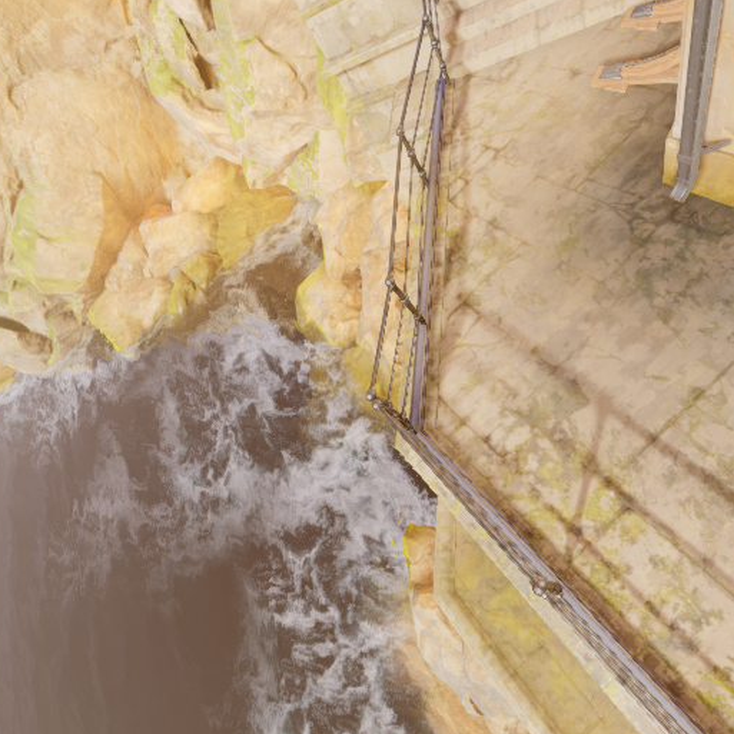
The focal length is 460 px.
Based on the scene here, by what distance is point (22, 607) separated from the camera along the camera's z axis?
66.6 ft

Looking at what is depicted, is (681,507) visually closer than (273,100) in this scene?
Yes

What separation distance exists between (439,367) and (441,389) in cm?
28

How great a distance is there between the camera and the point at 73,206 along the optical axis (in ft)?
68.1

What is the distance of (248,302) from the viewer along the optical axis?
71.3ft

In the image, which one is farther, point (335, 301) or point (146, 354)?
point (146, 354)

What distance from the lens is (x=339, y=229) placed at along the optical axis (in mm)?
17770

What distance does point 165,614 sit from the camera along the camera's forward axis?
54.3 ft

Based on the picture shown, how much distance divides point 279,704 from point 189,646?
13.4 feet

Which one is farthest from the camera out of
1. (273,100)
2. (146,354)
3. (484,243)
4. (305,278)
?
(146,354)

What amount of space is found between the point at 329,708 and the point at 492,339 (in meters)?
12.6

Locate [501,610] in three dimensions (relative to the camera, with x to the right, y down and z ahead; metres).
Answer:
(2.58, 4.64, 8.81)

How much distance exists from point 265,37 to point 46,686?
24.8m

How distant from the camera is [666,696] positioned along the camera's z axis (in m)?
3.16

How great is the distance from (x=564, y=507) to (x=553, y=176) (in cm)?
389

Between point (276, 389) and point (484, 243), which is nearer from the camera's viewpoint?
point (484, 243)

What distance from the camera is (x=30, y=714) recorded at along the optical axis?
17565 mm

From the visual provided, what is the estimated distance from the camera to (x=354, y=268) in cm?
1710

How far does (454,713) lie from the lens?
10.5 metres

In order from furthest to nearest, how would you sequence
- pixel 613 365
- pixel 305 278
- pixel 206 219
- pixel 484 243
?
pixel 206 219 > pixel 305 278 > pixel 484 243 > pixel 613 365

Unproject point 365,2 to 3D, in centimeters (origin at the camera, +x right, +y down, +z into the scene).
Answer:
(-2, -656, 813)

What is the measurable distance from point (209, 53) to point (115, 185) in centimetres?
814

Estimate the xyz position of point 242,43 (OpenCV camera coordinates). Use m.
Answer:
(-4.02, -10.48, 14.68)
